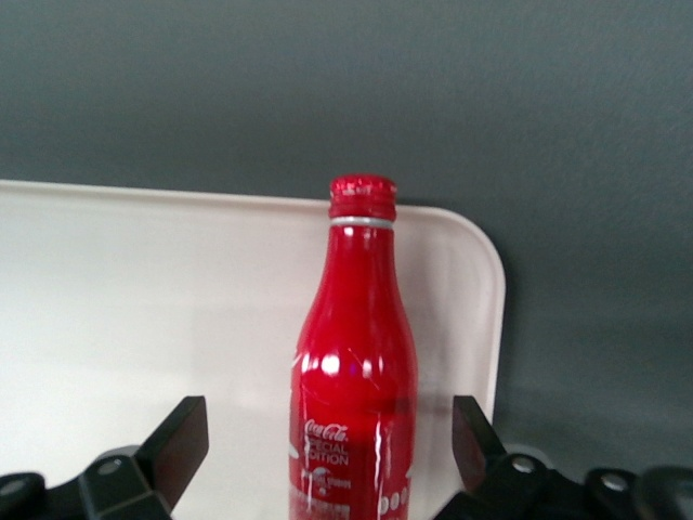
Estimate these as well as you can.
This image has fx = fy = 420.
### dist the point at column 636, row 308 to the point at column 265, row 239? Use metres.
Approx. 0.176 meters

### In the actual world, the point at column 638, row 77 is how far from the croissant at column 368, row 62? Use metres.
I don't see a croissant.

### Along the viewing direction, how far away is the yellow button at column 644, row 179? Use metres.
I can't answer that: there isn't a yellow button in the photo.

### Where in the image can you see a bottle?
column 354, row 359

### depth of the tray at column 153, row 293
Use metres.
Approx. 0.230 meters

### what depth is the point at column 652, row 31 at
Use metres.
Approx. 0.189 meters

